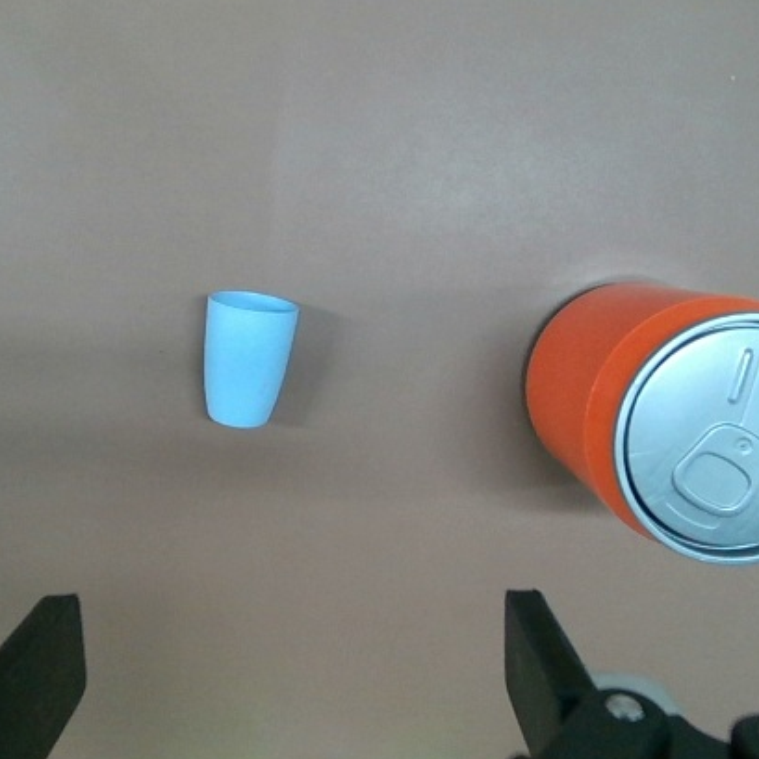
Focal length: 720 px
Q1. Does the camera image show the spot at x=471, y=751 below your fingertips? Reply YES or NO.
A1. YES

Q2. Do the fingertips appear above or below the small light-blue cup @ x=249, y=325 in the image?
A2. below

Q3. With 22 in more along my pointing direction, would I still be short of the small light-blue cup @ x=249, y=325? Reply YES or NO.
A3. NO

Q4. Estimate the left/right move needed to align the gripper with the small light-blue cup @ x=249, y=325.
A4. 6.0 cm left

